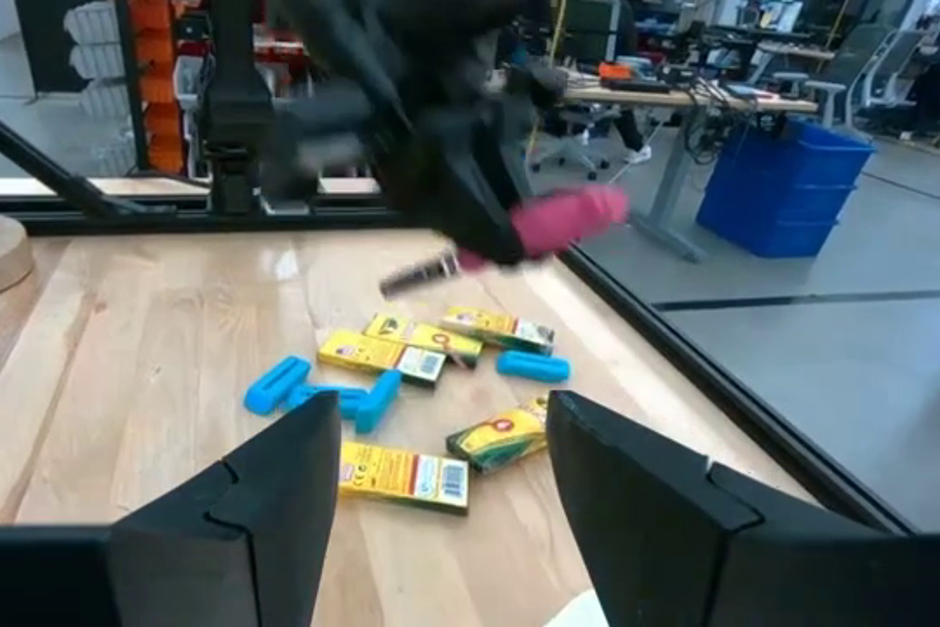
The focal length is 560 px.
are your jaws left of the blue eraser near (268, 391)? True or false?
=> false
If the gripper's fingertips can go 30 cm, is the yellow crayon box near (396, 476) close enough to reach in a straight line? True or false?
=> true
